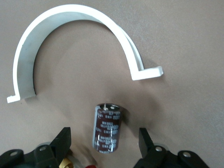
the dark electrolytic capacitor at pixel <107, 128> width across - 2.8 cm
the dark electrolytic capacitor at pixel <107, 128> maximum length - 5.2 cm
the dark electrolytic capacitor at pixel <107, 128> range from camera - 13.6 cm
